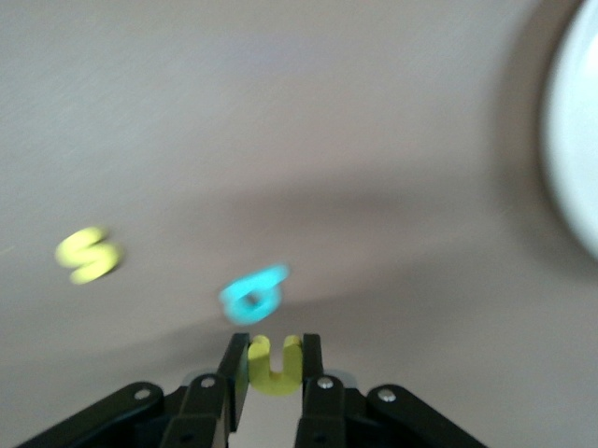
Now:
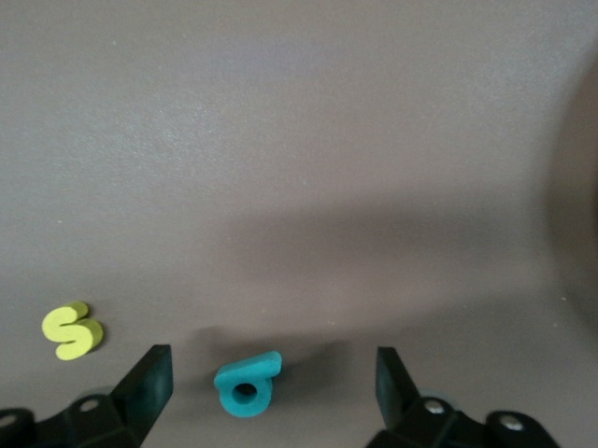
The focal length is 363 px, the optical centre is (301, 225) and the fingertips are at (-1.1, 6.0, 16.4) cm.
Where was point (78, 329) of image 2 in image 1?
[96, 252]
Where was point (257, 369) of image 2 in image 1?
[264, 278]
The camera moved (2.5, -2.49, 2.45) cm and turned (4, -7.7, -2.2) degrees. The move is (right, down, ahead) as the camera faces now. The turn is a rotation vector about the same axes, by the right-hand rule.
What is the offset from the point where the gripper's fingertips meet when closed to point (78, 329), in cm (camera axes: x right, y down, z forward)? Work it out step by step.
Match in image 1: (96, 252)
Lens distortion: small
Corrected for the turn = (96, 252) rotated by (-4, 7.7, 2.2) degrees = (154, 269)
Shift in x = 154 - 78 = 76 px
Pixels from centre = 154 - 301 = -147 px
Depth = (focal length * move right - pixels from centre * move ahead) / shift = (363 * 2.5 - (-147) * 2.45) / 76 = (907.5 - (-360.15)) / 76 = 1267.65 / 76 = 16.7 cm
Right of the camera: about -10.4 cm
Down from the camera: about 4.9 cm
From the fingertips = (right, down, depth) - fingertips = (-10.4, 4.9, 16.7) - (-1.1, 6.0, 16.4) = (-9.3, -1.1, 0.3) cm
Between the fingers? no
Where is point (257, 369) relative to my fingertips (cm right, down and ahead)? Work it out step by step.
Match in image 1: (264, 278)
Lens distortion: small
Corrected for the turn = (264, 278) rotated by (-4, 7.7, 2.2) degrees = (310, 303)
Shift in y = 303 - 369 = -66 px
Pixels from centre = 303 - 225 = 78 px
Depth = (focal length * move down - pixels from centre * move ahead) / shift = (363 * (-2.49) - 78 * 2.45) / (-66) = (-903.87 - 191.1) / (-66) = -1094.97 / (-66) = 16.6 cm
Right of the camera = (x - centre x) * depth / focal length = (257 - 301) * 16.6 / 363 = -2.0 cm
Down from the camera = (y - centre y) * depth / focal length = (369 - 225) * 16.6 / 363 = 6.6 cm
From the fingertips = (right, down, depth) - fingertips = (-2.0, 6.6, 16.6) - (-1.1, 6.0, 16.4) = (-0.9, 0.6, 0.2) cm
Between the fingers? yes
